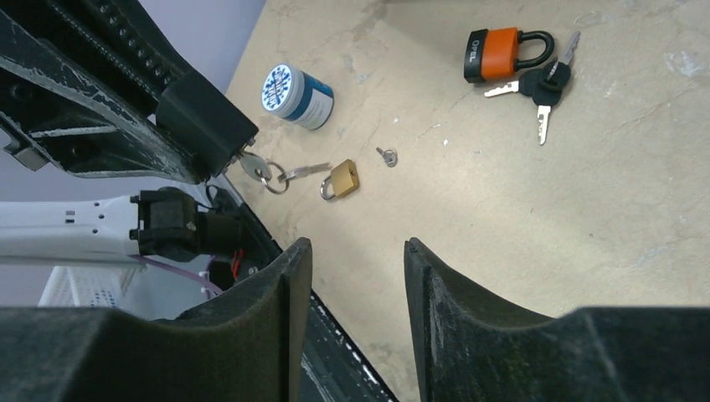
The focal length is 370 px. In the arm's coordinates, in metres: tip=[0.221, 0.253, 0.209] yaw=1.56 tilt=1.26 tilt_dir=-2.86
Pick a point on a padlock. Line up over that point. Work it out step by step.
Padlock: pixel (491, 63)
Spot straight below the gripper: (522, 270)
Error right in the picture: about 0.002 m
Error up in the picture: about 0.178 m
Picture right, in the arm's axes = (cos(yaw), sin(yaw)) = (cos(1.56), sin(1.56)) = (0.011, 1.000)
Picture up, in the arm's axes = (-sin(yaw), cos(yaw)) = (-1.000, 0.011)
Move = error right * picture right + error up * picture up = 0.002 * (0.011, 1.000) + 0.178 * (-1.000, 0.011) = (-0.178, 0.004) m
Target = tip + move = (0.221, 0.253) + (-0.178, 0.004) = (0.043, 0.257) m
Length of the move = sqrt((-0.178)^2 + 0.004^2) = 0.178 m
Lined up before the move (within 0.02 m)? 0.178 >= 0.02, so no
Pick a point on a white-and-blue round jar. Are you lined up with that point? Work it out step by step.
White-and-blue round jar: pixel (296, 96)
Spot straight below the gripper: (522, 270)
Error right in the picture: about -0.216 m
Error up in the picture: about 0.212 m
Picture right, in the arm's axes = (cos(yaw), sin(yaw)) = (cos(1.56), sin(1.56)) = (0.011, 1.000)
Picture up, in the arm's axes = (-sin(yaw), cos(yaw)) = (-1.000, 0.011)
Move = error right * picture right + error up * picture up = -0.216 * (0.011, 1.000) + 0.212 * (-1.000, 0.011) = (-0.214, -0.214) m
Target = tip + move = (0.221, 0.253) + (-0.214, -0.214) = (0.007, 0.039) m
Length of the move = sqrt((-0.214)^2 + (-0.214)^2) = 0.303 m
Lined up (within 0.02 m)? 0.303 >= 0.02, so no
